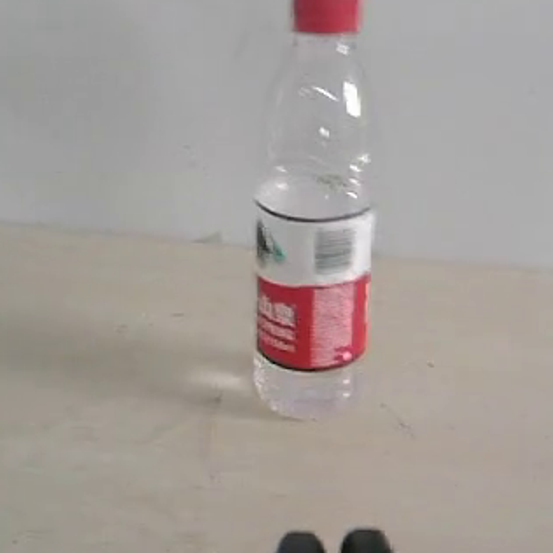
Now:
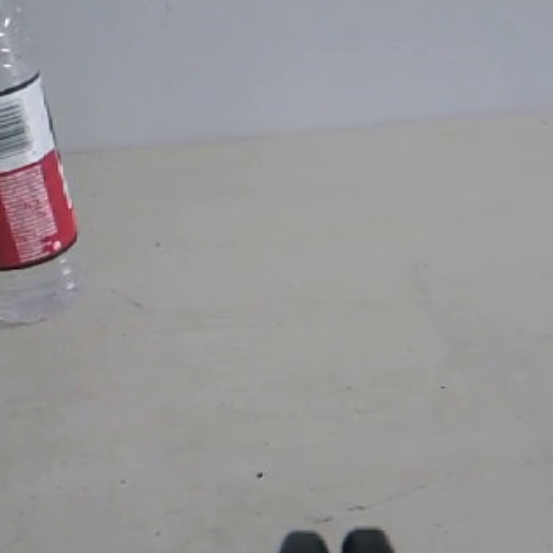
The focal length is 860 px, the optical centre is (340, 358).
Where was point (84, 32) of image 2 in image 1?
[405, 154]
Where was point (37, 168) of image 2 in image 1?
[351, 286]
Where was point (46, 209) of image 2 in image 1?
[347, 322]
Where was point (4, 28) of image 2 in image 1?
[358, 162]
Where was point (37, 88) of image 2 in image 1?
[371, 216]
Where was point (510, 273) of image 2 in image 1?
out of view
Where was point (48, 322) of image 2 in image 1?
[318, 424]
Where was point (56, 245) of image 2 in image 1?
[346, 356]
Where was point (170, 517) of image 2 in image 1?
out of view
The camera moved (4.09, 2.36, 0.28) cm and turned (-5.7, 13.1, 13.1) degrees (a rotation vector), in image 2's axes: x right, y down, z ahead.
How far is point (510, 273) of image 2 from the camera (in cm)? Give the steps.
In image 1: out of view, so can't triangulate
Depth by eye: about 48.8 cm
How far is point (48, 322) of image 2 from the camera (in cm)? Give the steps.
In image 1: (318, 424)
Lens distortion: small
Without the rotation = (318, 424) rotated by (5.7, -13.1, -13.1) degrees = (125, 366)
Disparity in x = 125 - 48 = 77 px
Pixels from centre = 125 - 340 = -215 px
Depth = (focal length * move right - pixels from centre * move ahead) / disparity = (860 * 4.09 - (-215) * 0.28) / 77 = (3517.4 - (-60.2)) / 77 = 3577.6 / 77 = 46.5 cm
